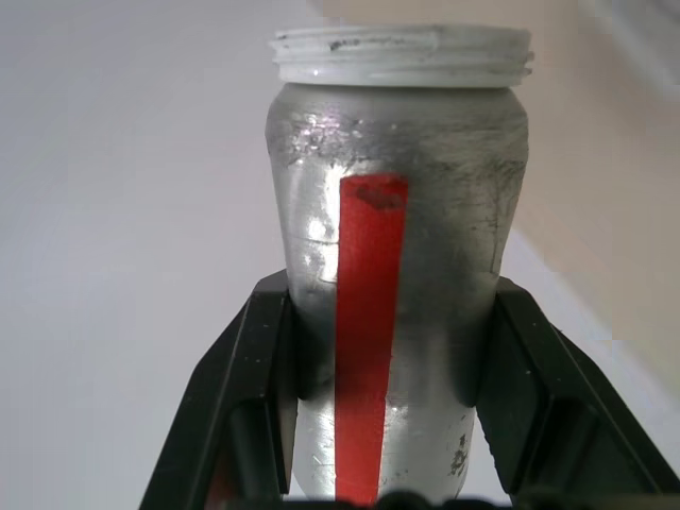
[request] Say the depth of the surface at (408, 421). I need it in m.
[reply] 0.078 meters
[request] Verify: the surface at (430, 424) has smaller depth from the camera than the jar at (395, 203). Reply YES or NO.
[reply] NO
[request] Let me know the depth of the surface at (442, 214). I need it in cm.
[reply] 6.1 centimeters
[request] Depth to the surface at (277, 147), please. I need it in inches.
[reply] 2.6 inches
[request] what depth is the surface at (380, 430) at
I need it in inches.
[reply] 3.1 inches
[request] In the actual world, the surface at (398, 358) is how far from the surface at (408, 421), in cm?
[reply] 1.5 centimeters
